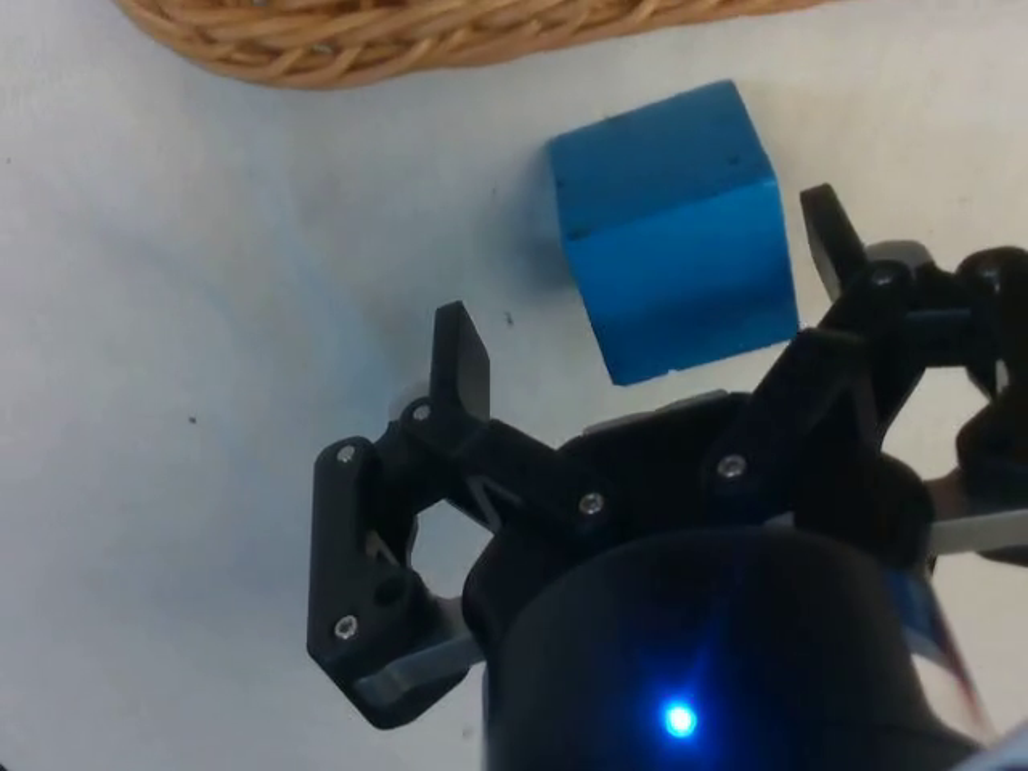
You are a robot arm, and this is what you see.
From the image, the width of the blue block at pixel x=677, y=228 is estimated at 5 centimetres.
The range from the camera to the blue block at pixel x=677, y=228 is 22 centimetres.
